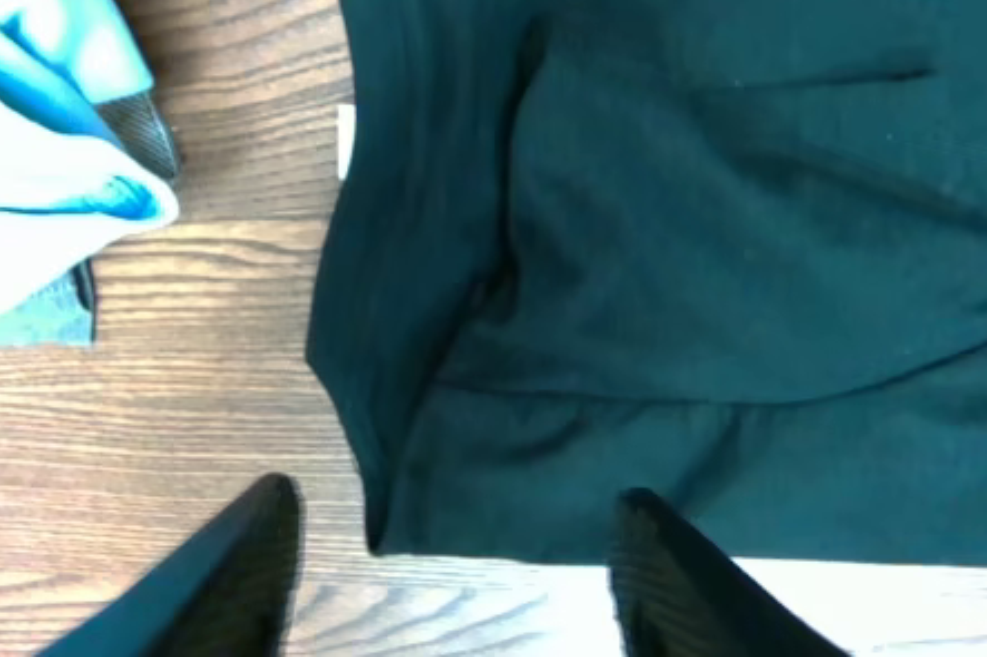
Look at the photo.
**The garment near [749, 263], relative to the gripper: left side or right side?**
Right.

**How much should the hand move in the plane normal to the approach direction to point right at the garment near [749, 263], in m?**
Right 0.095 m and down 0.034 m.

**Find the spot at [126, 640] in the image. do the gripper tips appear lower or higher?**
Higher.

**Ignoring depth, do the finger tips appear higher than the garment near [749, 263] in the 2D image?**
No.

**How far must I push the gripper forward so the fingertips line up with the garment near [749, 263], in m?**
Around 0.142 m.

